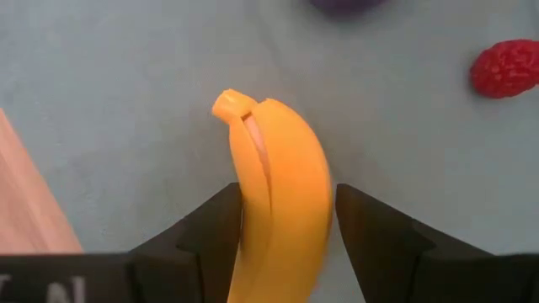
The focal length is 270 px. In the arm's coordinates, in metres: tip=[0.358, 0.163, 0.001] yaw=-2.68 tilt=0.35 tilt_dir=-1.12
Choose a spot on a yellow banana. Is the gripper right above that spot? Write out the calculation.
Yellow banana: at (278, 185)
Going straight down, the gripper lands at: (295, 196)
Gap right in the picture ≈ -0.007 m
Gap up in the picture ≈ 0.006 m
Picture right, in the arm's axes = (cos(yaw), sin(yaw)) = (cos(-2.68), sin(-2.68)) = (-0.895, -0.445)
Picture up, in the arm's axes = (-sin(yaw), cos(yaw)) = (0.445, -0.895)
Move = gap right · picture right + gap up · picture up = -0.007 · (-0.895, -0.445) + 0.006 · (0.445, -0.895) = (0.009, -0.002) m
Target = tip + move = (0.358, 0.163) + (0.009, -0.002) = (0.367, 0.161) m
Distance to move = √(0.009² + (-0.002)²) = 0.009 m
Lined up (within 0.02 m)? 0.009 < 0.02, so yes
